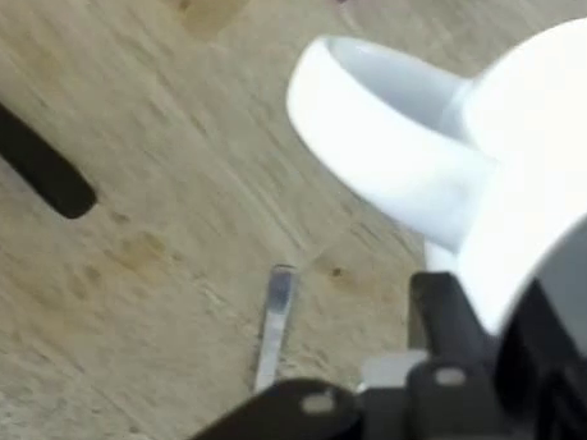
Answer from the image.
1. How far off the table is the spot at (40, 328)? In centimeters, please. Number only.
0.0
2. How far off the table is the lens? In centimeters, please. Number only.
31.9
